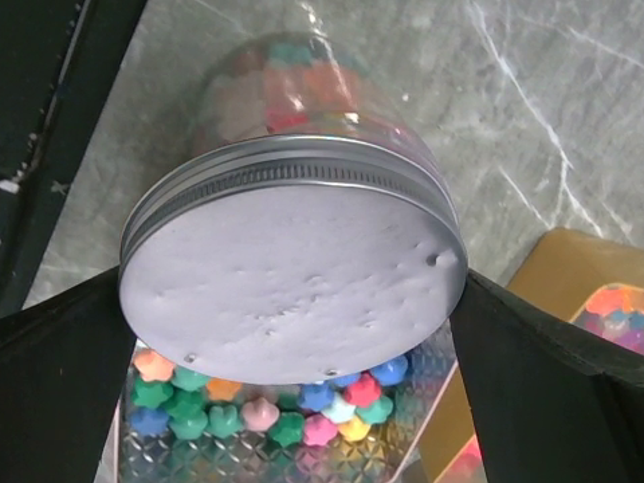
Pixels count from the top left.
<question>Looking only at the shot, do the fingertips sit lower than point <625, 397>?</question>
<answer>no</answer>
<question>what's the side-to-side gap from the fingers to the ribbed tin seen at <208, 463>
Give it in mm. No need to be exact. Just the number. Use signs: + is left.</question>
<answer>60</answer>
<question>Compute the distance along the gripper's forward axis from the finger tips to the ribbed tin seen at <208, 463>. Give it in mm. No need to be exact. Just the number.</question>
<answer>8</answer>
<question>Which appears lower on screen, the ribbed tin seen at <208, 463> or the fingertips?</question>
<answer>the ribbed tin seen at <208, 463></answer>
